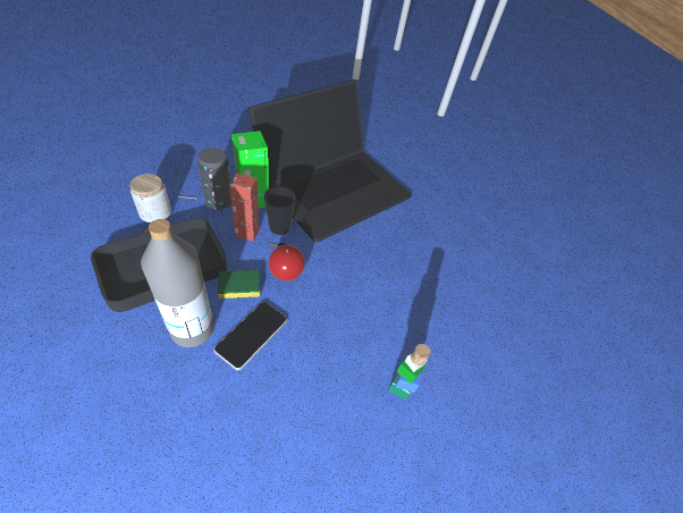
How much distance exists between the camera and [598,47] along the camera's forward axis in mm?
2199

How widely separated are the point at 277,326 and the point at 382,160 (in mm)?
688

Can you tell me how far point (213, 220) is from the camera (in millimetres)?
1040

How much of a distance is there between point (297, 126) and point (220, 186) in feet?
0.931

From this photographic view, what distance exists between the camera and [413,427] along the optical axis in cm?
77.0

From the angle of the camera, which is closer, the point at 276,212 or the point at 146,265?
the point at 146,265

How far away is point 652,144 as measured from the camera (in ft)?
5.207

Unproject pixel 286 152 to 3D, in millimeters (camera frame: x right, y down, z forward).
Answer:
(-155, -291, 1125)

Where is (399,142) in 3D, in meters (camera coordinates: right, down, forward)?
(0.199, -0.390, 1.373)

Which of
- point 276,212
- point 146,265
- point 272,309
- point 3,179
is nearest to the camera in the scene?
point 146,265

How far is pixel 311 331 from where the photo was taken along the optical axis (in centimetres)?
87.2

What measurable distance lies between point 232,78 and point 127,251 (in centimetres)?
86.1

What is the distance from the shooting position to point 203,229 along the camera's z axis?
1012 mm

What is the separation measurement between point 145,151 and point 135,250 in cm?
38.4

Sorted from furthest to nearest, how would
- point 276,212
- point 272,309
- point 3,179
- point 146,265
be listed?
point 3,179
point 276,212
point 272,309
point 146,265

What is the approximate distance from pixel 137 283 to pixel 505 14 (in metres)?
2.509

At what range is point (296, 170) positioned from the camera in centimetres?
116.6

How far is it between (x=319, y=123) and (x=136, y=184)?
515mm

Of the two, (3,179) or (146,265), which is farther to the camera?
(3,179)

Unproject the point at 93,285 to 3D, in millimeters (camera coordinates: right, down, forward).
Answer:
(-542, 63, 877)

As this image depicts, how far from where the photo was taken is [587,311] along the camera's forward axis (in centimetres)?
100.6

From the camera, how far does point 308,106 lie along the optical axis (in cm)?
111.4
